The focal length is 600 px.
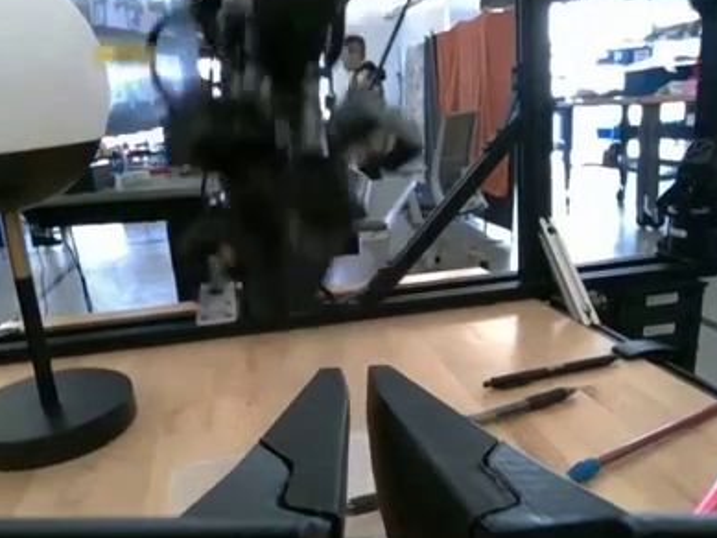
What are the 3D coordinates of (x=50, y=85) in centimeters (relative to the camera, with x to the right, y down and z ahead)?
(-22.6, -13.5, 41.7)

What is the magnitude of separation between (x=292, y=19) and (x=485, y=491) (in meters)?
0.349

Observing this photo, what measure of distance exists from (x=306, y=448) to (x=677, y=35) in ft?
17.376

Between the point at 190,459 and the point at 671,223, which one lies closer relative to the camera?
the point at 190,459

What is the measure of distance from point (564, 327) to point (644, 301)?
198mm

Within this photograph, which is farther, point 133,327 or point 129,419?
point 133,327

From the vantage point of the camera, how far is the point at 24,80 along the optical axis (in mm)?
405

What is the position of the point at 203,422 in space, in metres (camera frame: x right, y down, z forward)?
(-0.140, 0.139, 0.522)

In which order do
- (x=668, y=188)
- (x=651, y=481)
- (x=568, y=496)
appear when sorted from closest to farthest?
(x=568, y=496) → (x=651, y=481) → (x=668, y=188)

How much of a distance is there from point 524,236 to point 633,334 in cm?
21.0

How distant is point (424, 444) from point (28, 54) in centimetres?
44.9

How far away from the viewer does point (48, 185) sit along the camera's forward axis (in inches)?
17.68

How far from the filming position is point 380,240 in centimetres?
107.2

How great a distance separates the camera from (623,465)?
0.441m

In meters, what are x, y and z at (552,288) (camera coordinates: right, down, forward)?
(0.243, 0.025, 0.791)

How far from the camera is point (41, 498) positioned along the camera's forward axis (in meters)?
0.418

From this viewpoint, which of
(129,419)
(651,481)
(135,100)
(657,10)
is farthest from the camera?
(657,10)

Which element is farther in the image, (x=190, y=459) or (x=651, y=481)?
(x=190, y=459)

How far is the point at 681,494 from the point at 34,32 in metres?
0.545

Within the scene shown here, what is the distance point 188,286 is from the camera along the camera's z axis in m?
1.074

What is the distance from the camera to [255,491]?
61 millimetres

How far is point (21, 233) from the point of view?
1.559 ft

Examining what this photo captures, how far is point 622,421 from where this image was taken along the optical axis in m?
0.497
